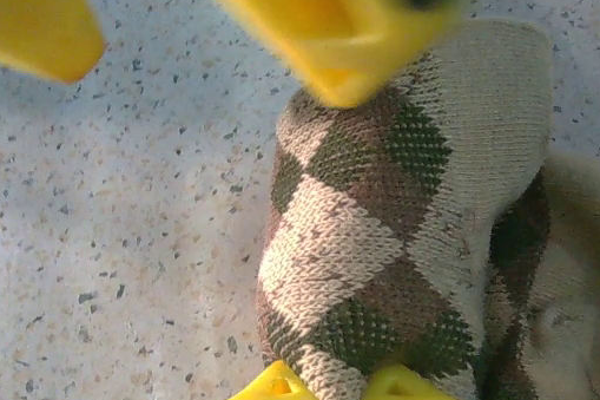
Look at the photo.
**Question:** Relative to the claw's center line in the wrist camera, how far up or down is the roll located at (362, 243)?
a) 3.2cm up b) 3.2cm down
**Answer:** a

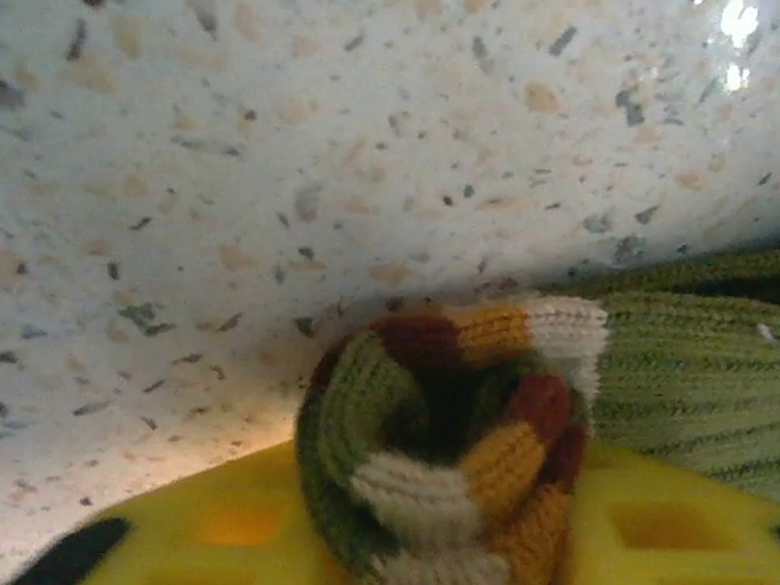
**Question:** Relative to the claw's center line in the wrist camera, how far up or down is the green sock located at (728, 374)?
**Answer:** 1.6cm up

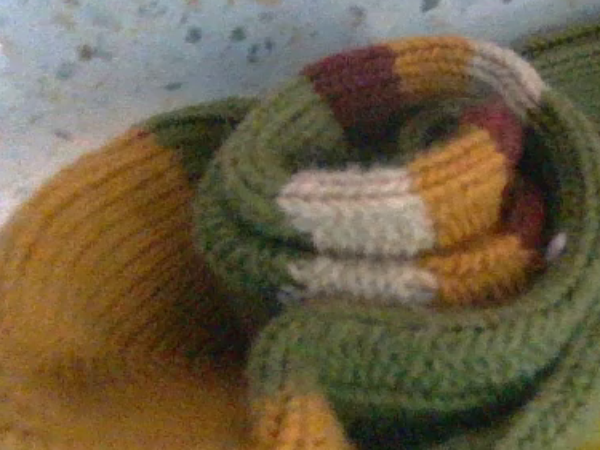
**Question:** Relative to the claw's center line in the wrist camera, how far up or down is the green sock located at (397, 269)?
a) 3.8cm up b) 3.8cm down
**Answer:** a

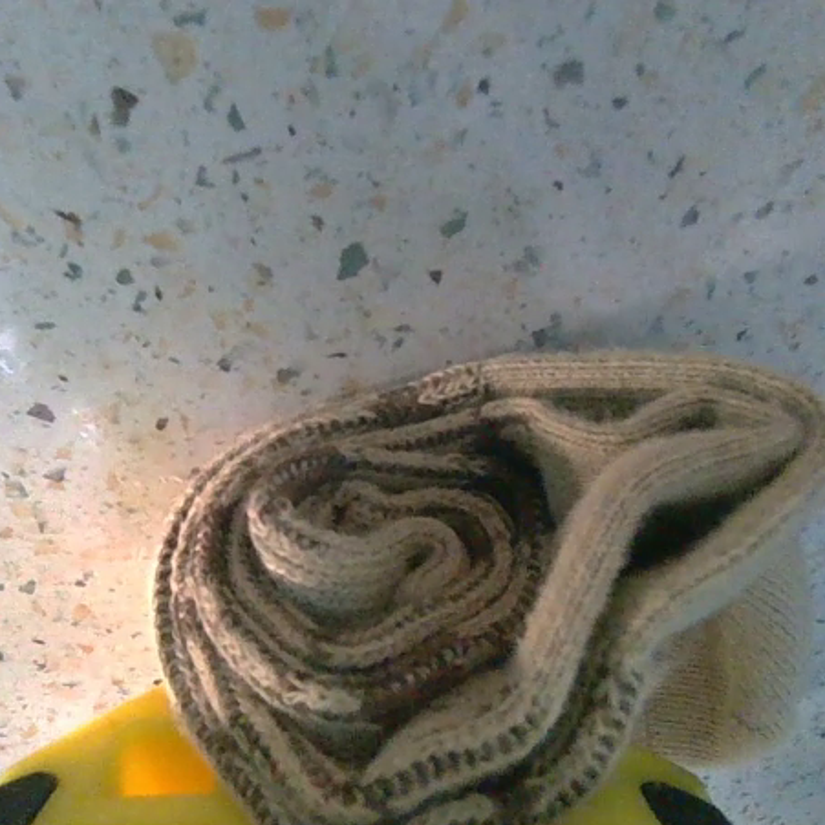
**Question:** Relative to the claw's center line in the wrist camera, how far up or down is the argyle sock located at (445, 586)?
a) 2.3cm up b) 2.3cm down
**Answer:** a

